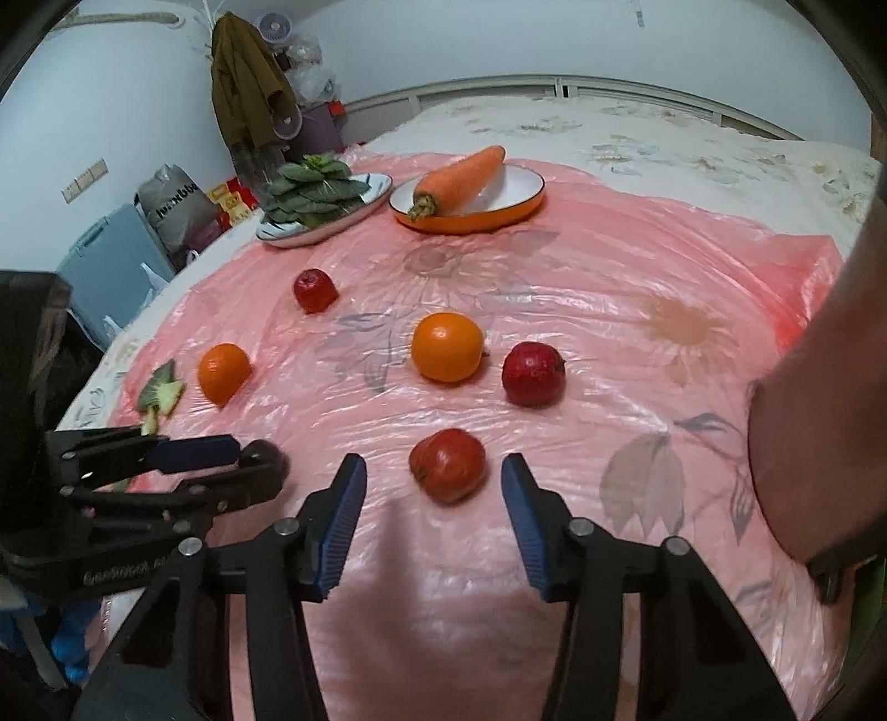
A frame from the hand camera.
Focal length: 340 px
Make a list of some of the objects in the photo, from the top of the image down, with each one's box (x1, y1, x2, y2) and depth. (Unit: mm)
1. orange carrot: [408, 146, 506, 221], 286 mm
2. green leafy vegetable: [320, 160, 351, 179], 339 mm
3. green leafy vegetable: [279, 163, 323, 183], 307 mm
4. orange and white plate: [389, 165, 545, 235], 316 mm
5. gray plastic bag: [136, 165, 218, 259], 977 mm
6. white oval plate: [390, 165, 544, 217], 330 mm
7. white oval plate: [257, 173, 393, 248], 340 mm
8. green leafy vegetable: [268, 177, 297, 196], 316 mm
9. green leafy vegetable: [298, 179, 370, 203], 333 mm
10. green leafy vegetable: [279, 192, 337, 213], 324 mm
11. dark red round fruit: [293, 268, 339, 314], 247 mm
12. orange fruit: [411, 312, 484, 383], 179 mm
13. dark red round fruit: [502, 342, 566, 407], 160 mm
14. orange fruit: [198, 343, 252, 408], 204 mm
15. green leafy vegetable: [136, 359, 175, 413], 228 mm
16. dark red round fruit: [409, 429, 487, 504], 135 mm

